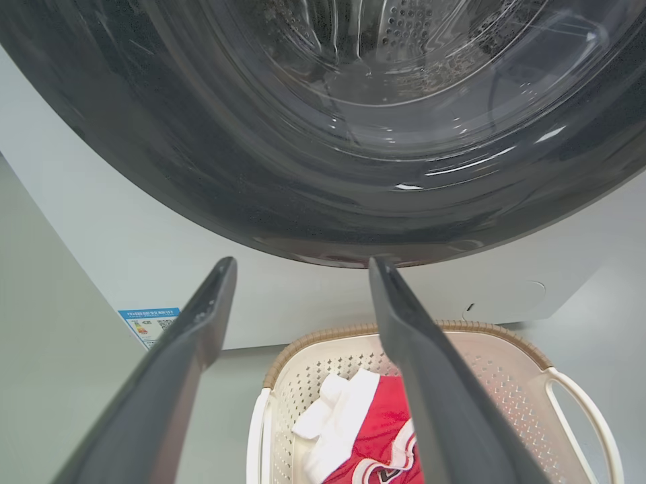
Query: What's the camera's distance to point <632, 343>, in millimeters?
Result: About 547 millimeters.
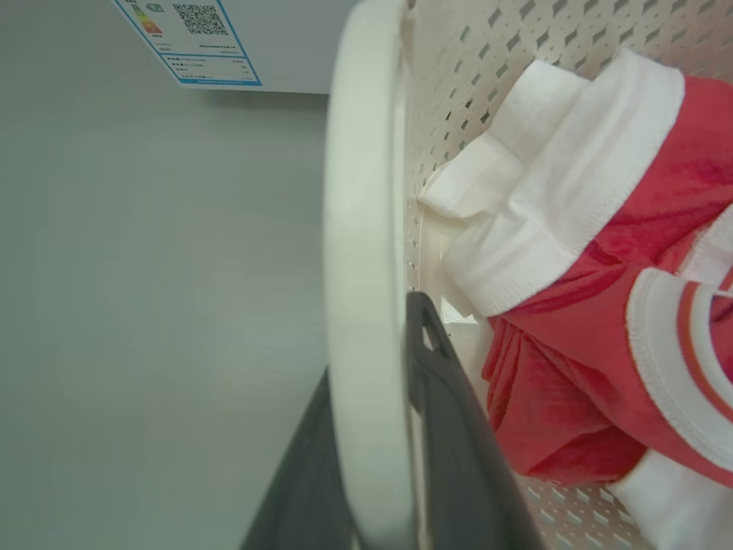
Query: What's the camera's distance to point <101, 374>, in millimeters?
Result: About 324 millimeters.
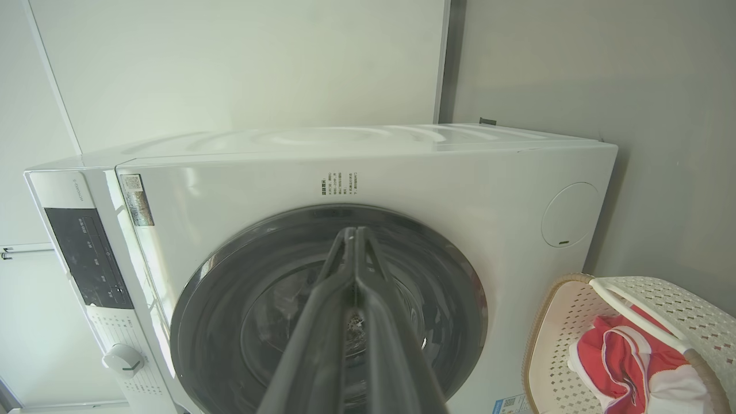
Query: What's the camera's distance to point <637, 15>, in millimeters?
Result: About 400 millimeters.
